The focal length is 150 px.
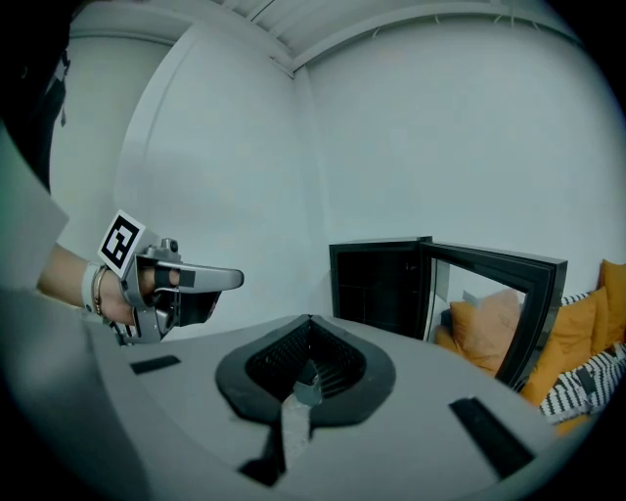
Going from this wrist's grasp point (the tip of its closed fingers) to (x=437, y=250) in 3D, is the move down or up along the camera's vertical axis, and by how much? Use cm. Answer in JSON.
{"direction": "up", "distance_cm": 3.7}

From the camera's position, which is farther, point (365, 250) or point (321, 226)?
point (321, 226)

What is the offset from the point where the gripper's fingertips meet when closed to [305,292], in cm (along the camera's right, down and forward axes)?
(-3.9, 28.4, 88.9)

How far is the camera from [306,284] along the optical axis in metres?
1.005

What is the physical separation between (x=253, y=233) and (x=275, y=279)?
0.933 feet

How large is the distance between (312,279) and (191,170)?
0.957 metres

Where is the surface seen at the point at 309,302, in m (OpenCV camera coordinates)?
(-0.019, 0.426, 1.017)

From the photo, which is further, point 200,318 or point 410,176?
point 410,176

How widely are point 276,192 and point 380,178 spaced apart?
0.619 m

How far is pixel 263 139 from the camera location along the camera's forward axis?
77.2cm

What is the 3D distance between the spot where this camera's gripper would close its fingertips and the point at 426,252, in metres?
0.429

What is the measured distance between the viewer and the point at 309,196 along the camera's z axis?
100.6cm

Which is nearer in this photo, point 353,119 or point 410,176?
point 410,176

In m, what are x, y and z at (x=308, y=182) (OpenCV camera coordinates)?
(-0.026, -0.437, 1.002)

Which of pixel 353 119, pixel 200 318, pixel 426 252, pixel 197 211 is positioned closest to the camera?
pixel 200 318

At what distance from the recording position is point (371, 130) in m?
0.750

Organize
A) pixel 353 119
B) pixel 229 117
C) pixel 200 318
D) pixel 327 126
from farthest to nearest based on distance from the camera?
1. pixel 327 126
2. pixel 353 119
3. pixel 229 117
4. pixel 200 318

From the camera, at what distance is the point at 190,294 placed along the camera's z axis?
0.170 meters

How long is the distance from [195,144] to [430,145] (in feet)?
3.816

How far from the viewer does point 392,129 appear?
0.675 metres

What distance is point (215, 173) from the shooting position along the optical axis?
1.845ft

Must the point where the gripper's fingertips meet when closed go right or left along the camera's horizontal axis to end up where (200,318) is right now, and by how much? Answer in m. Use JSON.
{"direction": "left", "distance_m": 0.167}

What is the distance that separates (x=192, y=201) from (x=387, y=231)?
0.973 m

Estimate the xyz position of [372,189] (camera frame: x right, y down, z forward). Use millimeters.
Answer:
(356, -324, 808)

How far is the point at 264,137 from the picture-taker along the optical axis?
77.9 centimetres

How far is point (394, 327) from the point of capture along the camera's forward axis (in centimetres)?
65.5

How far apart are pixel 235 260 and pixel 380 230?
790mm
